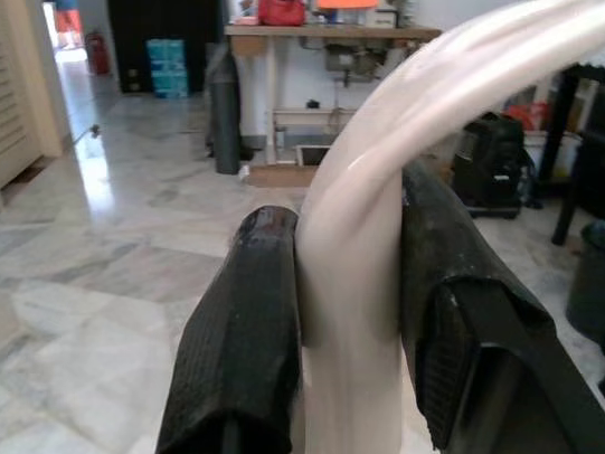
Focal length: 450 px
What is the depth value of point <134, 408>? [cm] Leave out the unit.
101.5
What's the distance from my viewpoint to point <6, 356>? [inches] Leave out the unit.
45.0
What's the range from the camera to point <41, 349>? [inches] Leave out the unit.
45.9
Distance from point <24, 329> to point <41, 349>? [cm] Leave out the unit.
11.6
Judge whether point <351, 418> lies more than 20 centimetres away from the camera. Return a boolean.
false
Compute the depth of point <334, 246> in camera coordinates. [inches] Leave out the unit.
2.8
